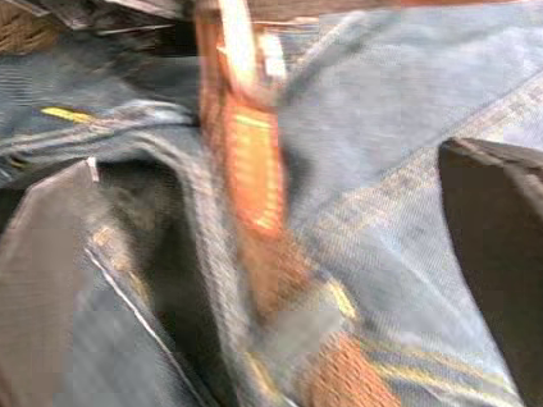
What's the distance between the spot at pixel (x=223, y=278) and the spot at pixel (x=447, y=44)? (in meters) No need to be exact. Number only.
0.15
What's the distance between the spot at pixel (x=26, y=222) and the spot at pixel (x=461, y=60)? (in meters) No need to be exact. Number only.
0.20
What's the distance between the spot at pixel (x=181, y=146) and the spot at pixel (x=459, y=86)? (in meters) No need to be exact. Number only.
0.14
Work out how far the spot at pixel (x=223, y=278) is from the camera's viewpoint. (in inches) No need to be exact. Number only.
5
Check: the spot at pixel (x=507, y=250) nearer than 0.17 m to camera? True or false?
True.
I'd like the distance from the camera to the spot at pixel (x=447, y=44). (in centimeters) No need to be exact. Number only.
22
